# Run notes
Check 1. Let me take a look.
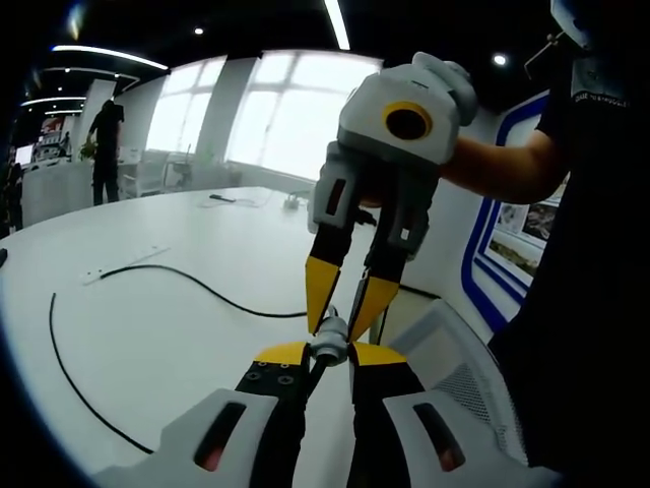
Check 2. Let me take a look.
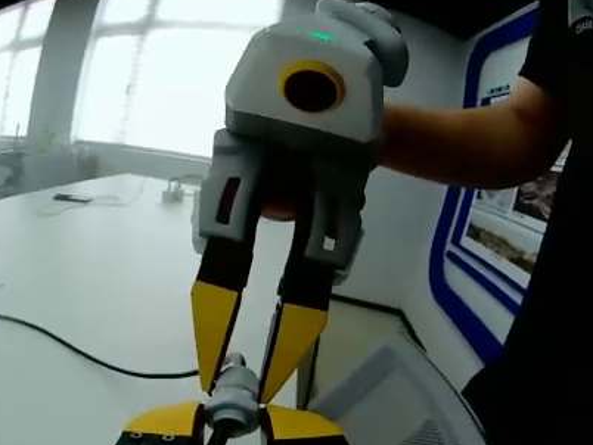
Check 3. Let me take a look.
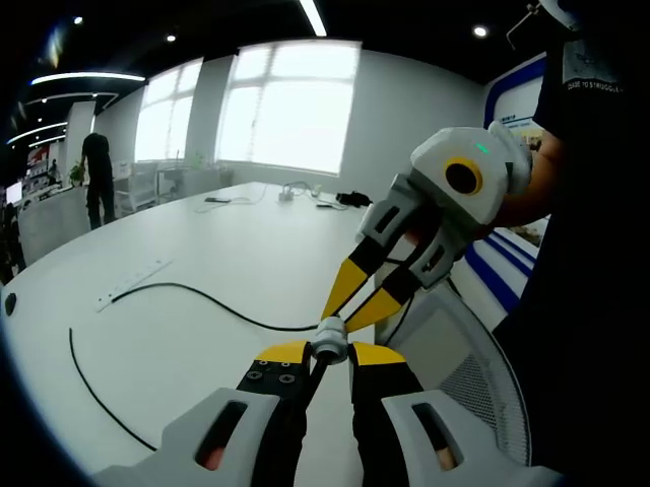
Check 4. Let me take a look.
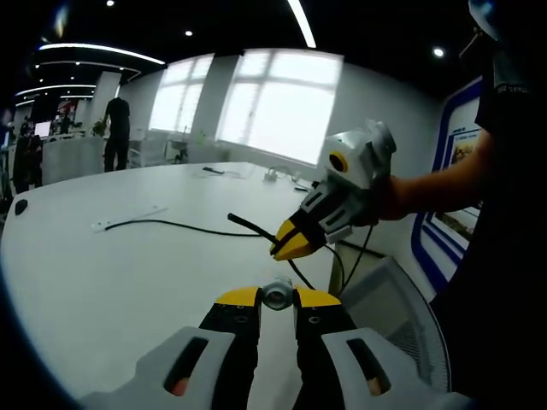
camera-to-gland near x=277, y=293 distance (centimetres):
11.7
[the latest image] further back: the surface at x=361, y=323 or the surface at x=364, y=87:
surface at x=364, y=87
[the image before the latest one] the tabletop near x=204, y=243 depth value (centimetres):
66.0
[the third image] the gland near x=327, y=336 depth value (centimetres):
11.6
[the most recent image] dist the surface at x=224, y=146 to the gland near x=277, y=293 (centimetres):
316.5
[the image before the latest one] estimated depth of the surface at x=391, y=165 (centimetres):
219.8
